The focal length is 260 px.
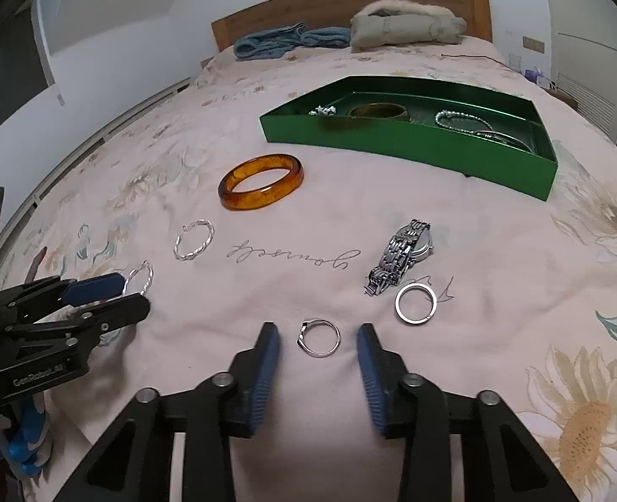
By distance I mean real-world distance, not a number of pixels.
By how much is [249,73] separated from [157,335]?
55.53 inches

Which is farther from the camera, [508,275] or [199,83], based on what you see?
[199,83]

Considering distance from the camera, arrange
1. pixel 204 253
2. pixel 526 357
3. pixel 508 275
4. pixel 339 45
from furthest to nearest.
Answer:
1. pixel 339 45
2. pixel 204 253
3. pixel 508 275
4. pixel 526 357

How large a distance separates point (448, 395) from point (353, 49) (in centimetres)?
133.0

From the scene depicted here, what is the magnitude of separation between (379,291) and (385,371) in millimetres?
53

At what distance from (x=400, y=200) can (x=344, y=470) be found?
160 millimetres

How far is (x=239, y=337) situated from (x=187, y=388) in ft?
0.130

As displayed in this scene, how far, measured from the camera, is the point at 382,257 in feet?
0.452

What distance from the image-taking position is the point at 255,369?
0.259 ft

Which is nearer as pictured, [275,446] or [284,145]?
[275,446]

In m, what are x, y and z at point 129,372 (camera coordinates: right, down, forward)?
(-0.110, 0.072, 0.119)

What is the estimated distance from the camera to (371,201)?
0.174 metres

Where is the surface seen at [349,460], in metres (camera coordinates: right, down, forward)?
(0.015, 0.079, 0.075)

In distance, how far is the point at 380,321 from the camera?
0.115 metres

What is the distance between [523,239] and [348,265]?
0.113 metres

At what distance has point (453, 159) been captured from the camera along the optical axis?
0.177m

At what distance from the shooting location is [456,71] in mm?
505

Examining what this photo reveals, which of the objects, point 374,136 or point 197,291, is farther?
point 374,136

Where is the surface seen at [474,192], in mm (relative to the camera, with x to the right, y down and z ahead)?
(119, -43, 159)

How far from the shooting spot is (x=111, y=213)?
0.279 metres

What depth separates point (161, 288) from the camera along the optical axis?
16.1 cm

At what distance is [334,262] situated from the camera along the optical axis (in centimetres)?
14.5

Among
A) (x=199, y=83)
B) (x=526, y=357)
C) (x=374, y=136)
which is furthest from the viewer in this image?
(x=199, y=83)
